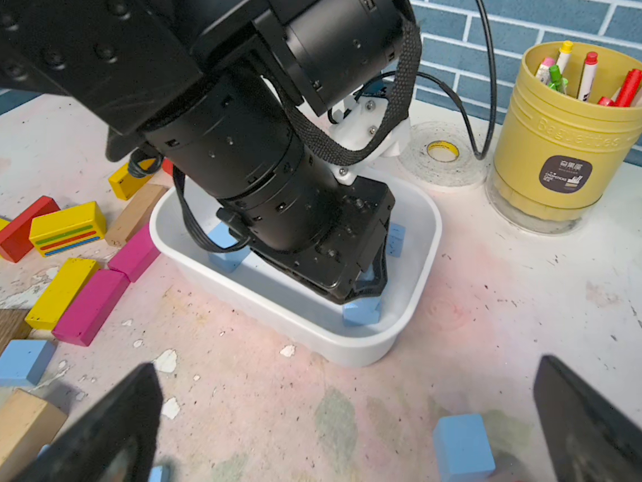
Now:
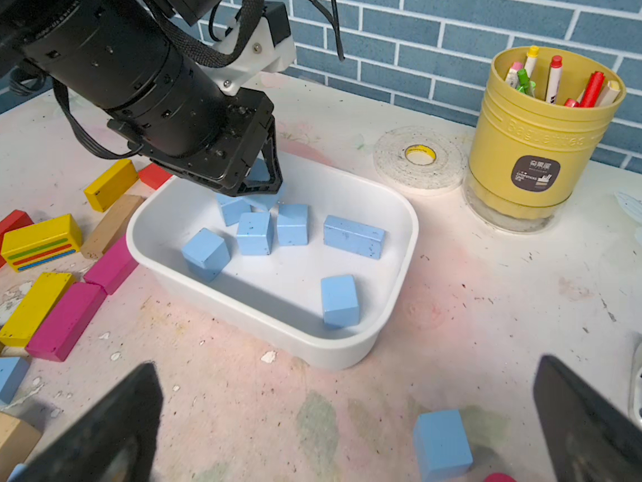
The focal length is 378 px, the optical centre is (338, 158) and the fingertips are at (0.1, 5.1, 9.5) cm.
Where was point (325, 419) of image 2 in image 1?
[344, 416]
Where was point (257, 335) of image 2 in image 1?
[277, 329]
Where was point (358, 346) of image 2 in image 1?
[379, 345]
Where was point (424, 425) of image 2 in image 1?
[445, 428]
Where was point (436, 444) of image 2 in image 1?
[458, 449]
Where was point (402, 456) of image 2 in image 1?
[422, 458]
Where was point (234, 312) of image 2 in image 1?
[254, 305]
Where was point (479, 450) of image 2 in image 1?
[501, 457]
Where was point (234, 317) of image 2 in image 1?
[254, 310]
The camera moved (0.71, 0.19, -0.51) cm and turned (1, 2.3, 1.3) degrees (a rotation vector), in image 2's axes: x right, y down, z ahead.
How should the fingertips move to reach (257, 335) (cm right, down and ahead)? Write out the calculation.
Match in image 1: (277, 329)
Lens distortion: small
With the camera's turn undone = (277, 329) rotated by (-1, -2.3, -1.3) degrees = (265, 340)
Shift in x = 265 - 257 = 8 px, too small to triangulate
Depth: about 32.8 cm
Right of the camera: about -7.0 cm
Down from the camera: about 14.3 cm
Offset = (right, down, depth) - fingertips = (-7.0, 14.3, 32.8) - (0.1, 5.1, 9.5) = (-7.1, 9.2, 23.3) cm
Is that point where the fingertips would close? no
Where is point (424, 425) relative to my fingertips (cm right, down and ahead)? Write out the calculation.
Match in image 1: (445, 428)
Lens distortion: small
With the camera's turn undone = (445, 428) rotated by (-1, -2.3, -1.3) degrees = (436, 433)
Shift in x = 436 - 424 = 12 px
Pixels from centre = 436 - 338 = 98 px
Depth = (focal length * move right - pixels from centre * move ahead) / shift = (378 * 0.71 - 98 * (-0.51)) / 12 = (268.38 - (-49.98)) / 12 = 318.36 / 12 = 26.5 cm
Right of the camera: about 6.0 cm
Down from the camera: about 17.4 cm
Offset = (right, down, depth) - fingertips = (6.0, 17.4, 26.5) - (0.1, 5.1, 9.5) = (5.9, 12.3, 17.0) cm
Is that point where the fingertips would close? no
